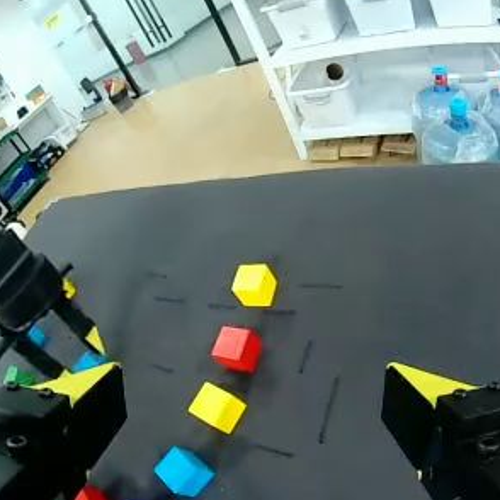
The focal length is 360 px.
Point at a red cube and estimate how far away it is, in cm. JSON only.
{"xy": [238, 347], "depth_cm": 29.7}
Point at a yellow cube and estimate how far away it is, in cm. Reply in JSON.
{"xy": [215, 407], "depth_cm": 26.6}
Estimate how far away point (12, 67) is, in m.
3.57
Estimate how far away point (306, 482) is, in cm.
22.5
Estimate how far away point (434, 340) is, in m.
0.26
